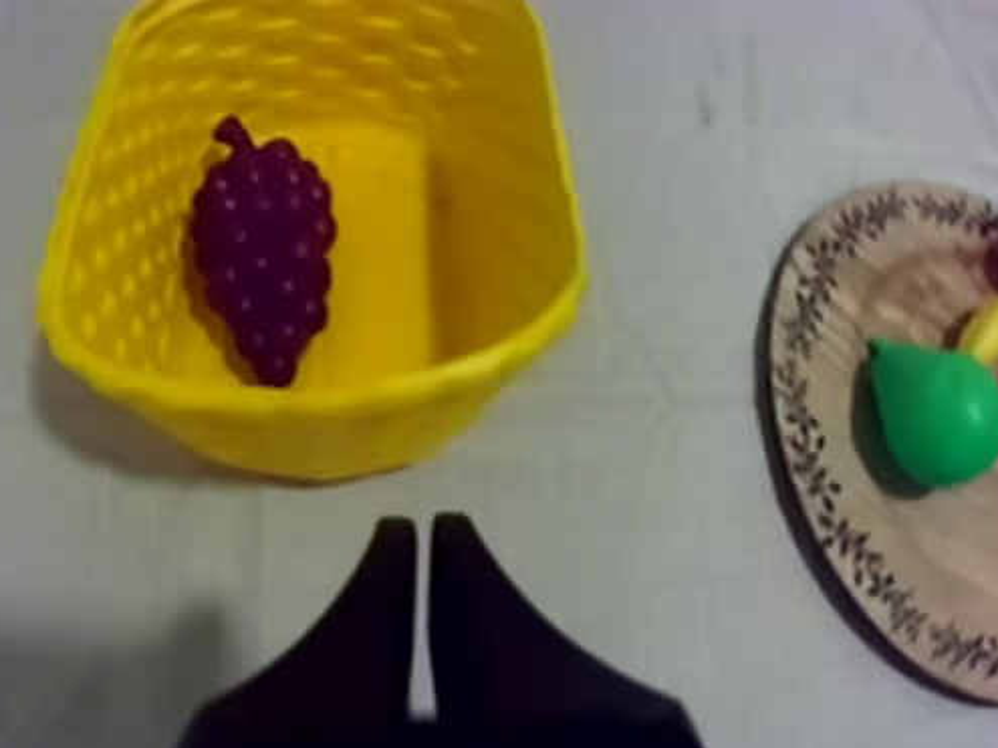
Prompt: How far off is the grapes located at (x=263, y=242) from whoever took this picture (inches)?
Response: Roughly 13.2 inches

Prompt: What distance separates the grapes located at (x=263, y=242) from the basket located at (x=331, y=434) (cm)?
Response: Roughly 11.8 centimeters

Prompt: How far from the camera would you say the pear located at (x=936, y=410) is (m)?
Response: Roughly 0.298 meters

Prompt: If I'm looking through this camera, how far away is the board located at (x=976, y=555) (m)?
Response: Roughly 0.319 meters

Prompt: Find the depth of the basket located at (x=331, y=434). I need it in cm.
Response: Roughly 25.8 centimeters

